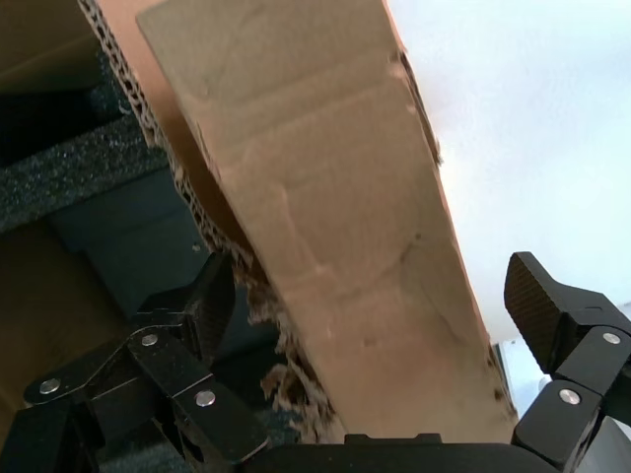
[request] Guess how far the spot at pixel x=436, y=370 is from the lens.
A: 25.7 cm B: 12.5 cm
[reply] B
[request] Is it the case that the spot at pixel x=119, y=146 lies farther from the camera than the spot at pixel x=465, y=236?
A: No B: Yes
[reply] A
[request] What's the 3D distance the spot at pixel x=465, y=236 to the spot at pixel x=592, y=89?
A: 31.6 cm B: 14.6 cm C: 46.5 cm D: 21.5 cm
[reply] B
